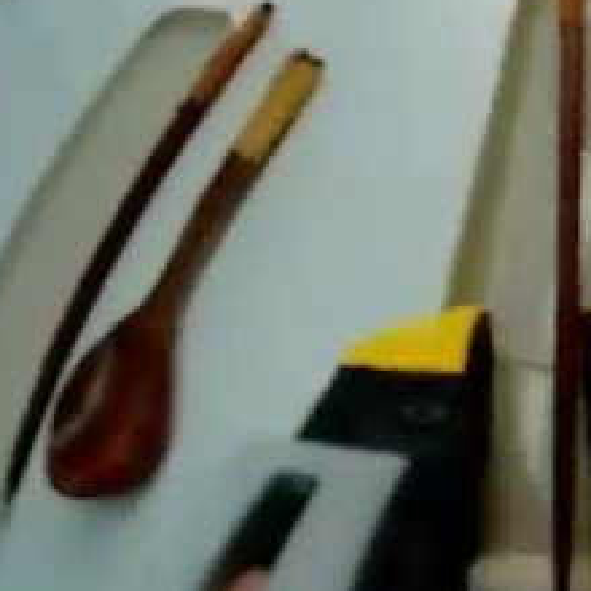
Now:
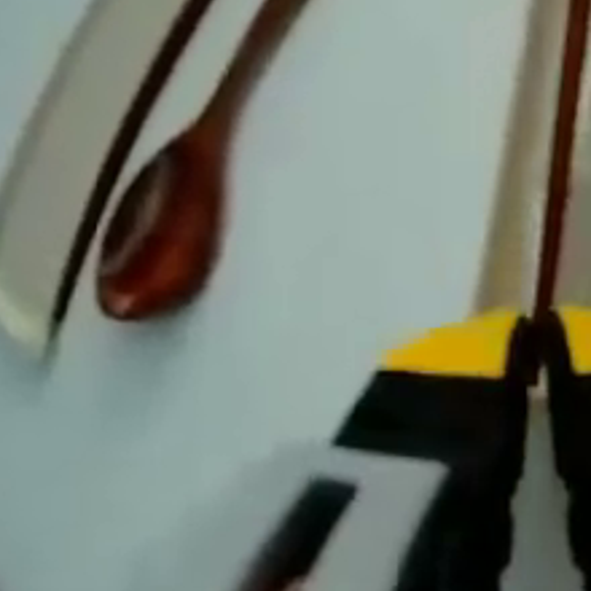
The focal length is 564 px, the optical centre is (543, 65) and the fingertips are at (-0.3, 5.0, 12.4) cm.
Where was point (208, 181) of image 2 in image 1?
[156, 364]
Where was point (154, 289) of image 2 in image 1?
[102, 471]
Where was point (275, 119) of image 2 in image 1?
[221, 301]
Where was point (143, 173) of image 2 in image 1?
[93, 352]
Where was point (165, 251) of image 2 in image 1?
[113, 433]
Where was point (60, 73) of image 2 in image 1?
[12, 247]
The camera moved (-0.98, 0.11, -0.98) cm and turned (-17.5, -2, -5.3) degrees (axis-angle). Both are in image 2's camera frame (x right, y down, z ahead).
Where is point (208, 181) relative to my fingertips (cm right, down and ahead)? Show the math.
In image 1: (156, 364)
Lens distortion: too large to triangulate
Depth by eye ≈ 14.9 cm
Right of the camera ≈ -10.3 cm
Down from the camera ≈ 3.6 cm
Offset = (right, down, depth) - fingertips = (-10.3, 3.6, 14.9) - (-0.3, 5.0, 12.4) = (-10.0, -1.4, 2.5) cm
Between the fingers? no
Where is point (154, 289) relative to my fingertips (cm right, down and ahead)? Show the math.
In image 1: (102, 471)
Lens distortion: too large to triangulate
Depth by eye ≈ 12.5 cm
Right of the camera ≈ -11.3 cm
Down from the camera ≈ 6.5 cm
Offset = (right, down, depth) - fingertips = (-11.3, 6.5, 12.5) - (-0.3, 5.0, 12.4) = (-11.0, 1.5, 0.1) cm
Between the fingers? no
